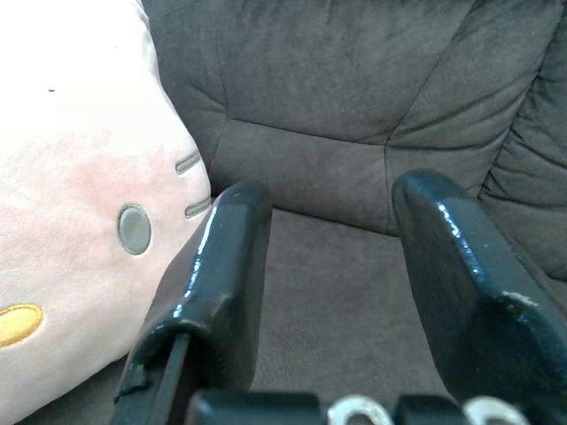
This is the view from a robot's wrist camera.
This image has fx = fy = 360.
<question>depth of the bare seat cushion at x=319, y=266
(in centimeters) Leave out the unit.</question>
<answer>44.8</answer>
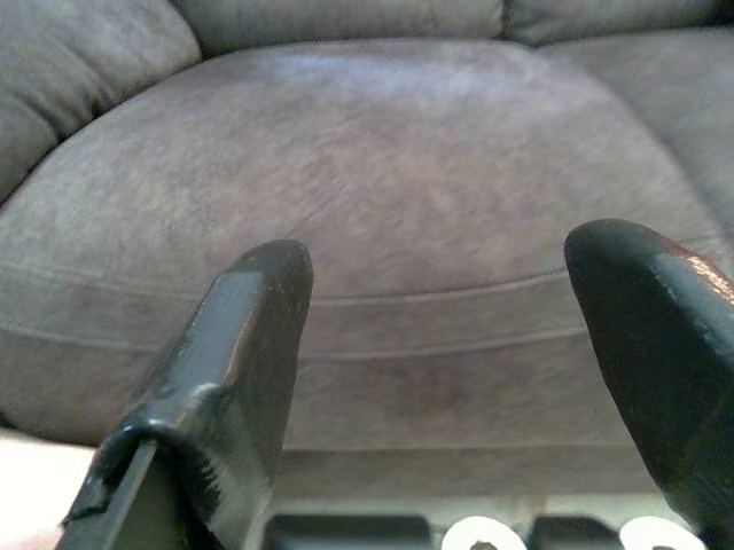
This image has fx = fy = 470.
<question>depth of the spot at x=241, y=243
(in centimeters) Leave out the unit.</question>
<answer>28.0</answer>
